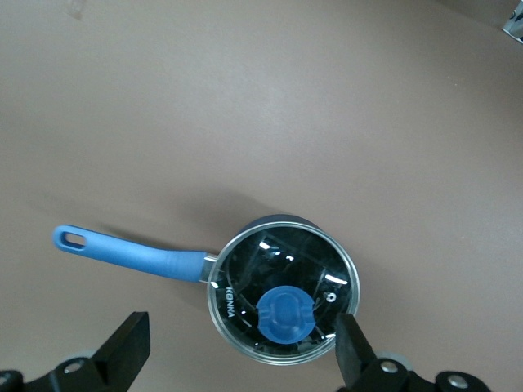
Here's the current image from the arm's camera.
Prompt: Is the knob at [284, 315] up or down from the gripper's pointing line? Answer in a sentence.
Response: In the gripper's frame, the vertical direction toward the knob at [284, 315] is down.

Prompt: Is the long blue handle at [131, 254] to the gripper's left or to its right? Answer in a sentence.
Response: With the gripper as reference, the long blue handle at [131, 254] sits to the left.

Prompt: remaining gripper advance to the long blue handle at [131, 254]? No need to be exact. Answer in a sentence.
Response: The forward distance from the fingertips along the gripper's pointing direction to the long blue handle at [131, 254] is 180 mm.

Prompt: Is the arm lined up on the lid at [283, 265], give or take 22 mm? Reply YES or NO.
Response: NO

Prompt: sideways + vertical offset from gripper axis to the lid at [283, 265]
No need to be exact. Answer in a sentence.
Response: To center the lid at [283, 265] on the tool axis, the gripper moves 31 mm right and 29 mm down.

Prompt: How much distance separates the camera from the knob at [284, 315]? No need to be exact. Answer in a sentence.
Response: The picture puts the knob at [284, 315] at a depth of 322 mm.

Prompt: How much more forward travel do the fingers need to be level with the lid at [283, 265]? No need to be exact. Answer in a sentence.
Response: Along where the gripper points, the separation between its tips and the lid at [283, 265] is 191 mm.

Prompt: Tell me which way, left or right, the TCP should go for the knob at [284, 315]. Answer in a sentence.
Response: The side of the gripper that the knob at [284, 315] is on is the right.

